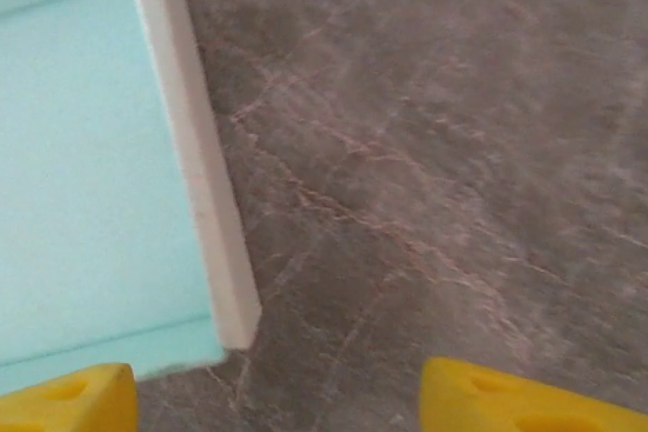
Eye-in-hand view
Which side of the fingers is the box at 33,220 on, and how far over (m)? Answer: left 0.069
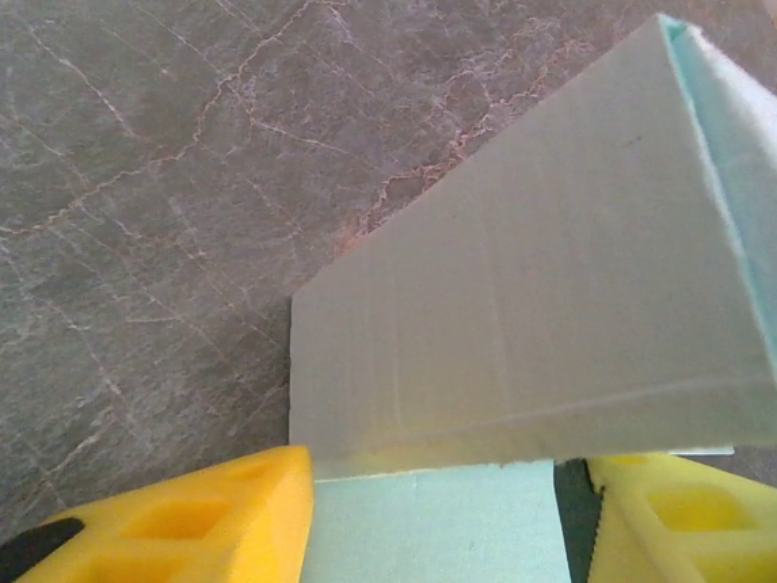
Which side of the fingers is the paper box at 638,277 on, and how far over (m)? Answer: right 0.021
